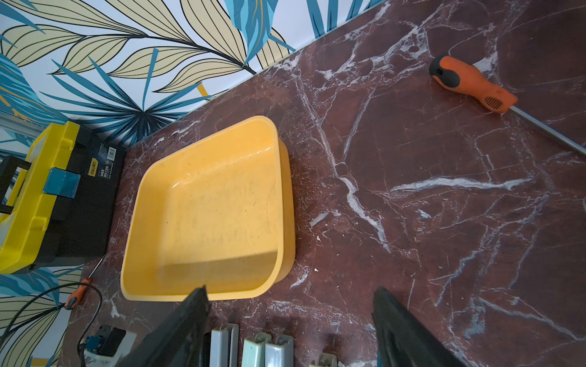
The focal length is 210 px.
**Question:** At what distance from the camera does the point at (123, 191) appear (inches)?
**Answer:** 24.9 inches

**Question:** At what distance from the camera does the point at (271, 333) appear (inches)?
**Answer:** 11.6 inches

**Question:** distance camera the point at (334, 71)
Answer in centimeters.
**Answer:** 38.1 centimeters

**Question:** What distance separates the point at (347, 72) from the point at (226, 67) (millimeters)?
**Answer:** 304 millimeters

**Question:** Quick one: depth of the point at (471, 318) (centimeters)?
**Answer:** 20.6 centimeters

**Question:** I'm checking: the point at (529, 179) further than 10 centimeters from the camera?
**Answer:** yes

